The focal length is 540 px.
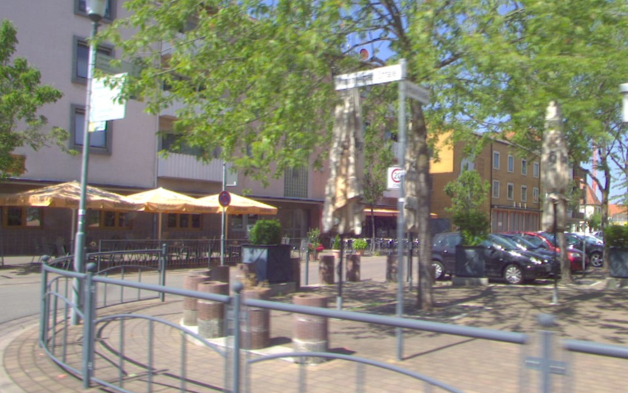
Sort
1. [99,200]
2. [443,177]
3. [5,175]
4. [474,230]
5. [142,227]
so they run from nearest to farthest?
[474,230] < [99,200] < [5,175] < [142,227] < [443,177]

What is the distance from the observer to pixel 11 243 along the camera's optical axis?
898 inches

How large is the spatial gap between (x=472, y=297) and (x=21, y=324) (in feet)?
24.4

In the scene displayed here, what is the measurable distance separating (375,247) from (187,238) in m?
10.8

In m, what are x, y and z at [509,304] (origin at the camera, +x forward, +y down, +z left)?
(9.04, 1.80, -3.41)

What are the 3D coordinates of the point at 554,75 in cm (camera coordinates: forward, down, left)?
(607, -136, -282)

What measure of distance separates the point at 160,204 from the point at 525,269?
12158 millimetres

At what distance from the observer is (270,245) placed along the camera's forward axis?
10388mm

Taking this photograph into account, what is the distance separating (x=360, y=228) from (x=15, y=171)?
1567cm

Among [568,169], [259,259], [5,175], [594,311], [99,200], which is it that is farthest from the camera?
[5,175]

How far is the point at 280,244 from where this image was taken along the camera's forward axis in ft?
34.3

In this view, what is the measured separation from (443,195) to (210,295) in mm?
42115

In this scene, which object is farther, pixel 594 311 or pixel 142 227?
pixel 142 227

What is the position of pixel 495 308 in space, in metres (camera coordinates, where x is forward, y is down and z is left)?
(8.73, 1.80, -3.05)

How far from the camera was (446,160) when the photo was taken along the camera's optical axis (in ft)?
153

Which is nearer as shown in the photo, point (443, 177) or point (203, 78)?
point (203, 78)

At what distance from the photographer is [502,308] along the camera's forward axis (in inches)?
339

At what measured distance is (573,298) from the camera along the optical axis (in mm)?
9820

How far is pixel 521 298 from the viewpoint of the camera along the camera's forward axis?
9.78 metres

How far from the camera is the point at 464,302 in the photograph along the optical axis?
30.7ft

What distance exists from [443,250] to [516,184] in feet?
140

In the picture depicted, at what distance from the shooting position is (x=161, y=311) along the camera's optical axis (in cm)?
924

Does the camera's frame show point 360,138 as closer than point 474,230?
Yes
